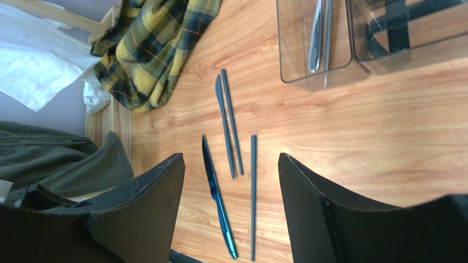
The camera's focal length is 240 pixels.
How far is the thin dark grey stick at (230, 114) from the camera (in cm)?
41.8
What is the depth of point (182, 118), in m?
0.50
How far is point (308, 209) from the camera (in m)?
0.09
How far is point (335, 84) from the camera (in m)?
0.28
